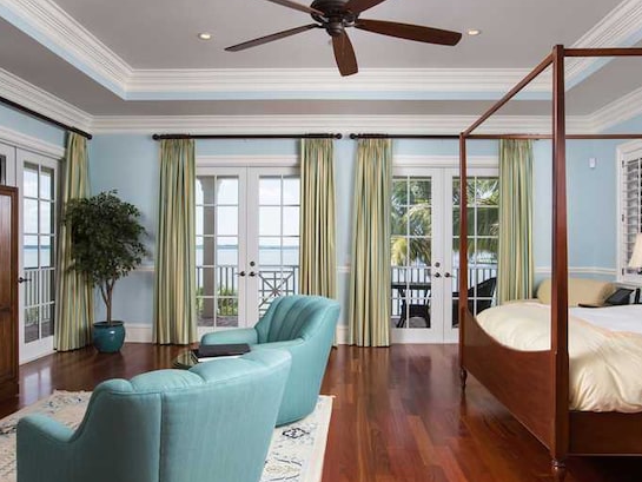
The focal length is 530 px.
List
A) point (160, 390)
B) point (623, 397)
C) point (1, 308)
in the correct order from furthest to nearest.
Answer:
point (1, 308)
point (623, 397)
point (160, 390)

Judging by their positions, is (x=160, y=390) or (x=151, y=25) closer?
(x=160, y=390)

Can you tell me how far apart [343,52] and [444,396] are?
2.60 metres

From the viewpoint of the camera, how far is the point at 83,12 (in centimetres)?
411

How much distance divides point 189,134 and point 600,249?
4.83 meters

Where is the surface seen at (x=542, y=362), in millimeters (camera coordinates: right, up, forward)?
(1089, -596, 2561)

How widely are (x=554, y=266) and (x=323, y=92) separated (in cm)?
346

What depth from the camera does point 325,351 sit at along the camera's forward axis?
11.5 ft

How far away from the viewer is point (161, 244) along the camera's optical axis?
612 centimetres

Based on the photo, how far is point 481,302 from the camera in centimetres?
618

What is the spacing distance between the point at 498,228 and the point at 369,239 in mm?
1484

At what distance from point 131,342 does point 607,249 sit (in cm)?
546

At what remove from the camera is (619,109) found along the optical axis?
17.6ft

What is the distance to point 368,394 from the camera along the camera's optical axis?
4090 millimetres

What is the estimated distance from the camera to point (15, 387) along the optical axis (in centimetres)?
408

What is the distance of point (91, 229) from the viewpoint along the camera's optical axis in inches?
218

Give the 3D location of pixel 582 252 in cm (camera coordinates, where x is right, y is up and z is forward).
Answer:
(304, -14, 607)

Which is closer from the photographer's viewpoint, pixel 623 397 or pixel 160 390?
pixel 160 390

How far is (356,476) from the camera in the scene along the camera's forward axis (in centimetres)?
265

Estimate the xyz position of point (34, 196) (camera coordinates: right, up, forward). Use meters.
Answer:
(-2.88, 0.45, 5.47)

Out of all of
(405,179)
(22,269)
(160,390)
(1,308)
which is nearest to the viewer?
(160,390)

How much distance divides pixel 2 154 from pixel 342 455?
416 centimetres
